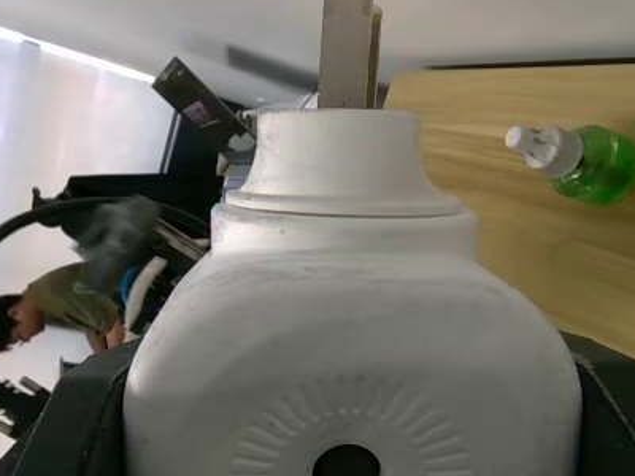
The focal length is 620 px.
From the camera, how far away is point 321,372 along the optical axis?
7.0cm

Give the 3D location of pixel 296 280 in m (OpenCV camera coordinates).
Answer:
(-0.002, 0.005, 0.071)

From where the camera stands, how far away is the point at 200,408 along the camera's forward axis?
0.068 meters

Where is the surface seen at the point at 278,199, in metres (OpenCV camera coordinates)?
(-0.005, -0.005, 0.079)

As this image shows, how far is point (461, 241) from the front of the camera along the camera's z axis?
81 millimetres

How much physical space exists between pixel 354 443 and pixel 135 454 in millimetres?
26

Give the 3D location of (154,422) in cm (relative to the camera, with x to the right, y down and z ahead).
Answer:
(-1.9, 2.1, 6.9)

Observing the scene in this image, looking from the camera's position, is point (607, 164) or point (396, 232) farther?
point (607, 164)

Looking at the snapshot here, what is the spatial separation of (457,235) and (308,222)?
1.9 centimetres

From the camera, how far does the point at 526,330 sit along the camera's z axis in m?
0.074

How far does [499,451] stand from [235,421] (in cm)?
3.1

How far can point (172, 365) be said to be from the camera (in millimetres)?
69

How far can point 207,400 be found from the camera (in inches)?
2.68

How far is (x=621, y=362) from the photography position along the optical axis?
79 mm

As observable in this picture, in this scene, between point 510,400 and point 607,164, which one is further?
point 607,164

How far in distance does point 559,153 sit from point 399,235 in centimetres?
32.8

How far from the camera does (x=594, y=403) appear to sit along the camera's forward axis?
0.074m

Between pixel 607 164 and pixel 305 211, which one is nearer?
pixel 305 211

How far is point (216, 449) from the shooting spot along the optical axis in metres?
0.069
